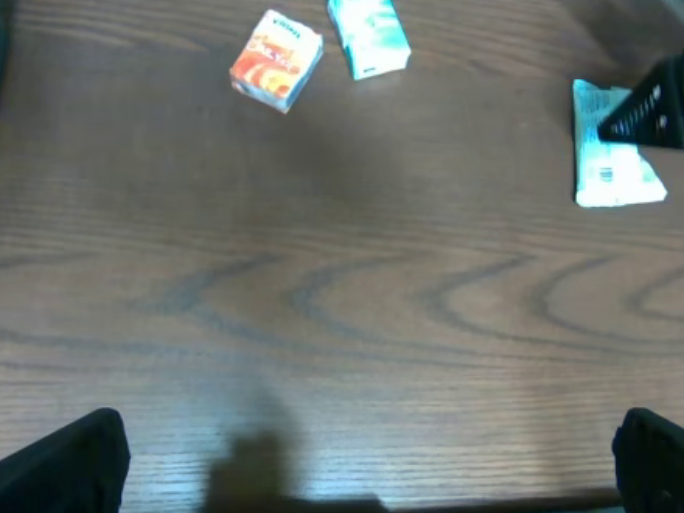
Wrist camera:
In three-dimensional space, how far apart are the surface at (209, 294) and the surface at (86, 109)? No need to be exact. approx. 0.18 metres
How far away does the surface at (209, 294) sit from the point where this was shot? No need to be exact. approx. 0.40 metres
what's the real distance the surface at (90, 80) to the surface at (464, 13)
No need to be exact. approx. 0.35 metres
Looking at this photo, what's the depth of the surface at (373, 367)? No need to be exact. approx. 0.41 metres
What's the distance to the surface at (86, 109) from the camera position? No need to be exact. approx. 0.42 metres
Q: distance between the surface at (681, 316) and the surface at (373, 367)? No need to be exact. approx. 0.30 metres
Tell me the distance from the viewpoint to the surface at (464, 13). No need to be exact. approx. 0.49 metres
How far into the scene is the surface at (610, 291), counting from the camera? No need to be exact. approx. 0.45 metres
